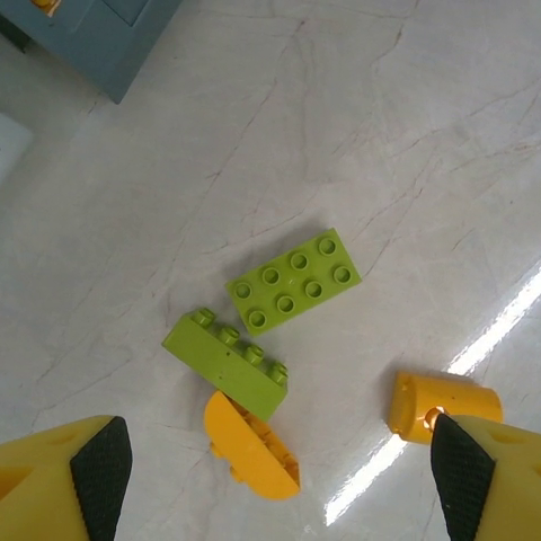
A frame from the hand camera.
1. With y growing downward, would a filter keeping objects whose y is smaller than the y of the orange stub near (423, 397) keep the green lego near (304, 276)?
yes
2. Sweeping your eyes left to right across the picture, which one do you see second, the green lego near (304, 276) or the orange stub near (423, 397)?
the orange stub
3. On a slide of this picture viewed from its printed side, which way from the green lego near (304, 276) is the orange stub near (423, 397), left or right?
right
